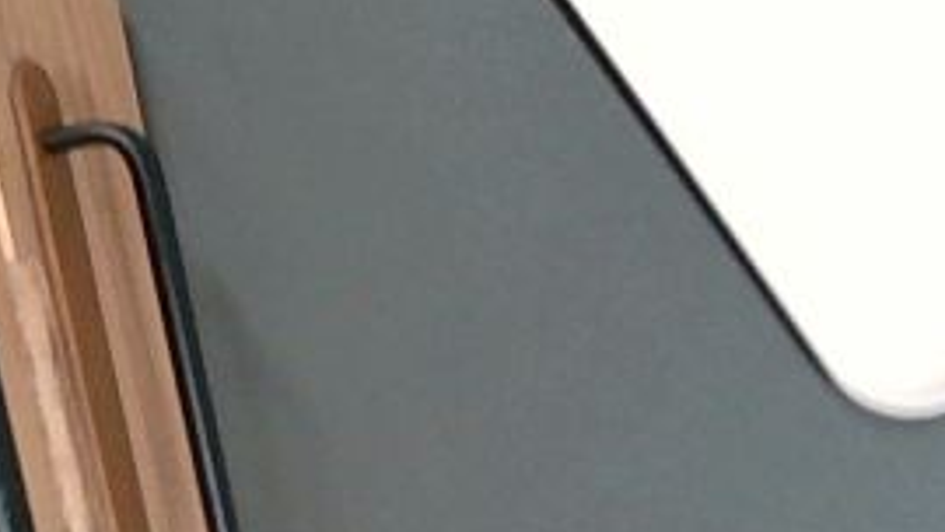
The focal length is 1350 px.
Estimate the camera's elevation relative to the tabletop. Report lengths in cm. 52.1
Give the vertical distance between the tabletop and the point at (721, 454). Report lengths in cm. 0.0
